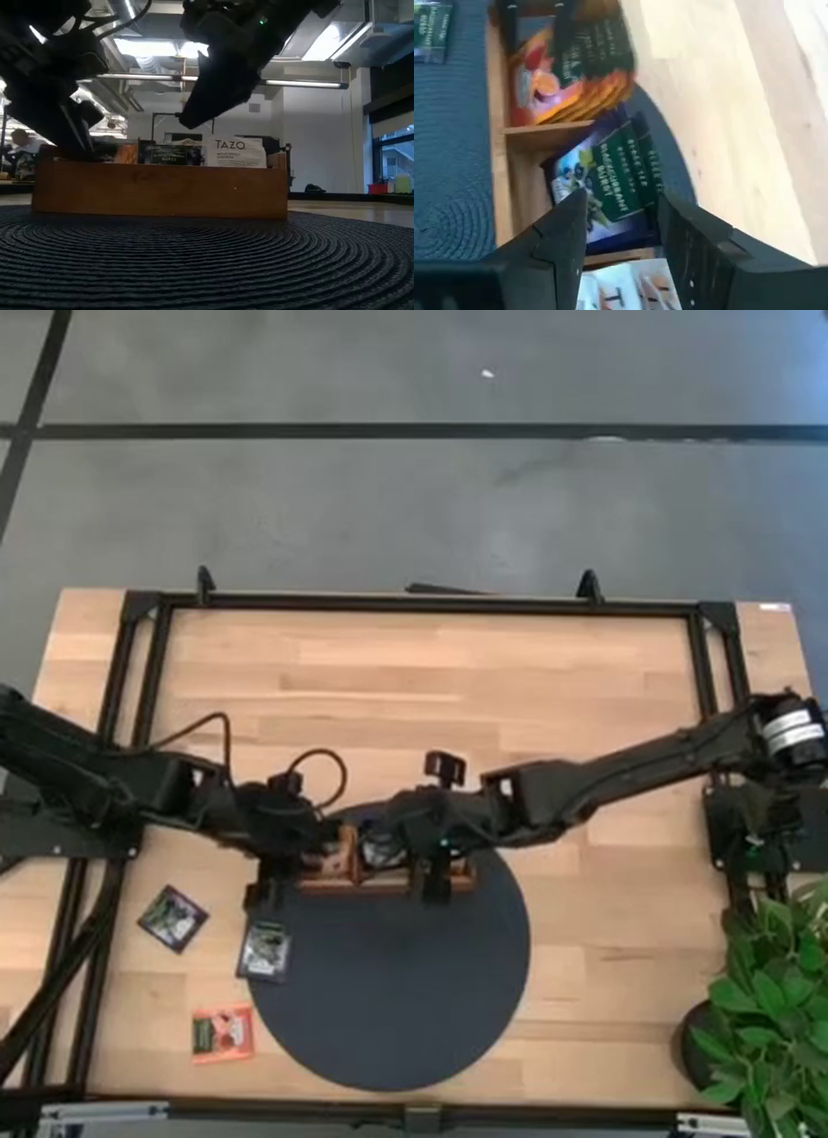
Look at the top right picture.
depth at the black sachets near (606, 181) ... 153 mm
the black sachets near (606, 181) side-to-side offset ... 6 mm left
